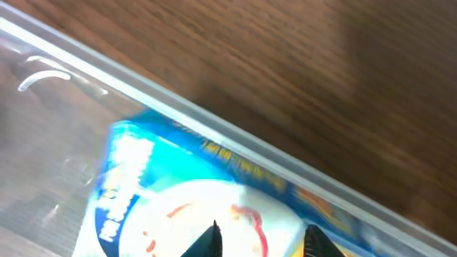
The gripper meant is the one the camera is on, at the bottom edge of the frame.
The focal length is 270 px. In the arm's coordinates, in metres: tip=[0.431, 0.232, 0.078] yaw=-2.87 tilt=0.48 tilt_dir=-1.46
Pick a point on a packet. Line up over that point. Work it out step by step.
Packet: pixel (144, 222)
Going straight down, the gripper lands at: (252, 205)
Offset right in the image ≈ -0.048 m
Offset up in the image ≈ 0.004 m
Image right, in the arm's axes = (cos(yaw), sin(yaw)) = (cos(-2.87), sin(-2.87)) = (-0.963, -0.268)
Image up, in the arm's axes = (-sin(yaw), cos(yaw)) = (0.268, -0.963)
Move = offset right × image right + offset up × image up = -0.048 × (-0.963, -0.268) + 0.004 × (0.268, -0.963) = (0.047, 0.009) m
New position = tip + move = (0.431, 0.232) + (0.047, 0.009) = (0.478, 0.241) m
Distance to move = √(0.047² + 0.009²) = 0.048 m
Lined up before moving (within 0.02 m)? 0.048 ≥ 0.02, so no
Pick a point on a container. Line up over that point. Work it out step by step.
Container: pixel (70, 91)
Going straight down, the gripper lands at: (252, 205)
Offset right in the image ≈ -0.118 m
Offset up in the image ≈ 0.073 m
Image right, in the arm's axes = (cos(yaw), sin(yaw)) = (cos(-2.87), sin(-2.87)) = (-0.963, -0.268)
Image up, in the arm's axes = (-sin(yaw), cos(yaw)) = (0.268, -0.963)
Move = offset right × image right + offset up × image up = -0.118 × (-0.963, -0.268) + 0.073 × (0.268, -0.963) = (0.133, -0.039) m
New position = tip + move = (0.431, 0.232) + (0.133, -0.039) = (0.564, 0.193) m
Distance to move = √(0.133² + (-0.039)²) = 0.139 m
Lined up before moving (within 0.02 m)? 0.139 ≥ 0.02, so no
